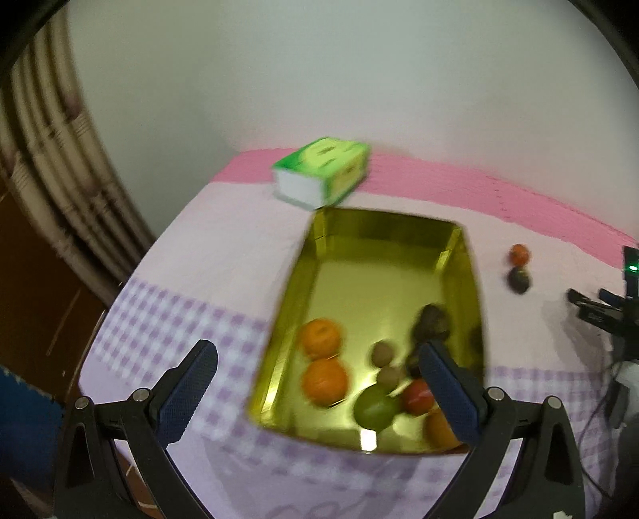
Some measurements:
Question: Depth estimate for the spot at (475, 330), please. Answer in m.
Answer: 0.183m.

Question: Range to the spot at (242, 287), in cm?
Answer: 27.7cm.

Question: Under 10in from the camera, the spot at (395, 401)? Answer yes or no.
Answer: Yes.

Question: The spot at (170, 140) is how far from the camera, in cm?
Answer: 55.3cm.

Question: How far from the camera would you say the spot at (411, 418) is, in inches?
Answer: 6.9in.

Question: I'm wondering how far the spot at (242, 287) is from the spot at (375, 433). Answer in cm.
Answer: 20.9cm.

